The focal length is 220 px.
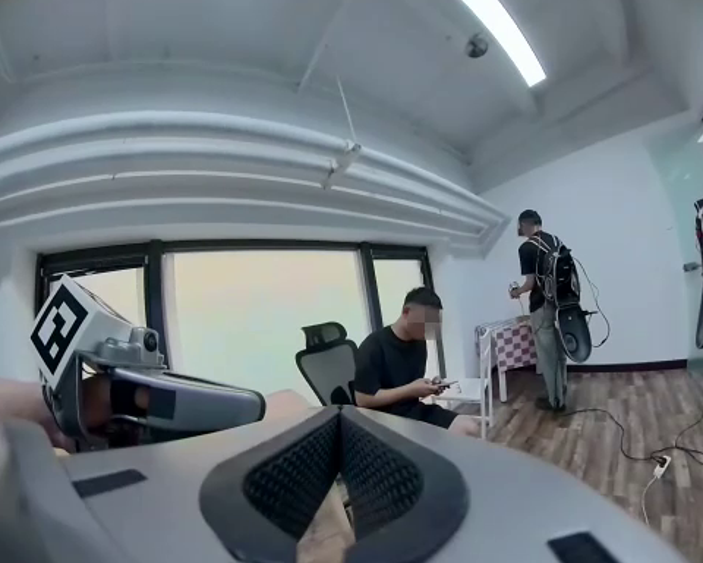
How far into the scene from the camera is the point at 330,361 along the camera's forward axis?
1.306m

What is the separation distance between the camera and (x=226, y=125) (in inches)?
31.00

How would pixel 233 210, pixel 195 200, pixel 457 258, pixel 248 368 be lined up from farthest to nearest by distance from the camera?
1. pixel 457 258
2. pixel 248 368
3. pixel 233 210
4. pixel 195 200

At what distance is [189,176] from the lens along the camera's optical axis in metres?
0.959

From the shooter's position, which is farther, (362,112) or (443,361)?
(443,361)

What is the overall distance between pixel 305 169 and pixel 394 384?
1.244 m

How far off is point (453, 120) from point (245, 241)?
2889 millimetres

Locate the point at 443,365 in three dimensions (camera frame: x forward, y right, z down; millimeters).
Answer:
(2314, 1055, 948)

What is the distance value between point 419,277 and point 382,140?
1514mm

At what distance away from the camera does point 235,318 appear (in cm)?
138.4

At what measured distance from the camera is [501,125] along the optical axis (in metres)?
2.416

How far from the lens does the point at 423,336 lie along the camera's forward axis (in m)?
1.058

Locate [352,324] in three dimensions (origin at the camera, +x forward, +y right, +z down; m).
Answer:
(1.887, 0.007, 0.374)

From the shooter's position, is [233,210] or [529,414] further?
[529,414]

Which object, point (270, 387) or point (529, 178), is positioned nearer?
point (270, 387)

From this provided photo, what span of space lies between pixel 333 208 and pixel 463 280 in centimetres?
182.9

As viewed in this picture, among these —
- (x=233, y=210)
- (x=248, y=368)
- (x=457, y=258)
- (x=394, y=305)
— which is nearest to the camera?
(x=233, y=210)

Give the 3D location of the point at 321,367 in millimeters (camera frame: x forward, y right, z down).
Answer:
(1246, -179, 510)

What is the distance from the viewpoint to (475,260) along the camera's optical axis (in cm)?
275.7

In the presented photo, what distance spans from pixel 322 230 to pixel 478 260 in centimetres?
227.8

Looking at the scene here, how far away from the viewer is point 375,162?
1224mm

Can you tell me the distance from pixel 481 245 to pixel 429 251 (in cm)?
99.7

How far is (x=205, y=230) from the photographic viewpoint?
1192 mm
